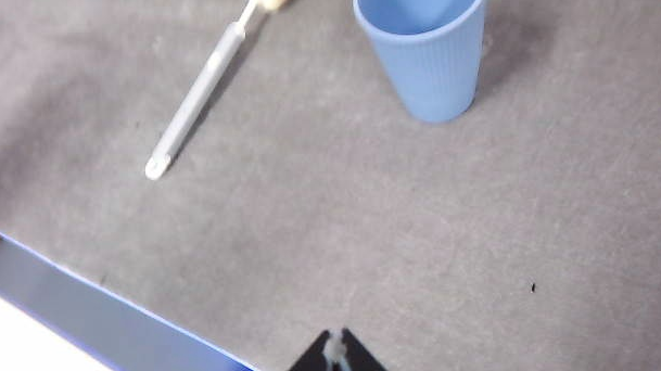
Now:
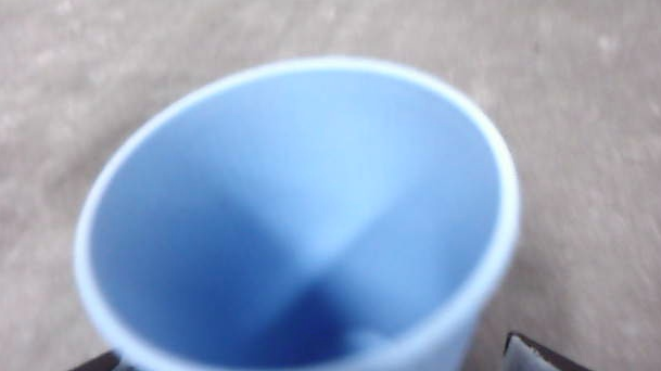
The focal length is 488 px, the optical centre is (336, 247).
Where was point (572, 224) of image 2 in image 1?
[567, 2]
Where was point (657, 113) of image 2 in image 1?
out of view
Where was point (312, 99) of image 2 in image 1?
out of view
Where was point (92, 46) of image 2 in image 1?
out of view
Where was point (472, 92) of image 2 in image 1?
out of view
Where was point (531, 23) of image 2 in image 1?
out of view
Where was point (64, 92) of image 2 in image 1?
out of view
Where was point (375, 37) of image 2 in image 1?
out of view
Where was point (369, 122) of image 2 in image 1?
out of view
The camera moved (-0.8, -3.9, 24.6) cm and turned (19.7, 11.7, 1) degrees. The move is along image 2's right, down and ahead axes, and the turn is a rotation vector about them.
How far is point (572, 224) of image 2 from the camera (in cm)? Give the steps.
In image 1: (567, 2)
Lens distortion: small
Corrected for the turn = (567, 2) rotated by (-19.7, -11.7, -1) degrees = (436, 194)
Shift in x = 436 - 572 = -136 px
Pixels from centre = 436 - 336 = 100 px
Depth = (focal length * move right - pixels from centre * move ahead) / shift = (488 * (-0.8) - 100 * 24.6) / (-136) = (-390.4 - 2460) / (-136) = -2850.4 / (-136) = 21.0 cm
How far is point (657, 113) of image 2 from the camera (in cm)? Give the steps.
In image 1: out of view, so can't triangulate
Depth by eye ≈ 24.7 cm
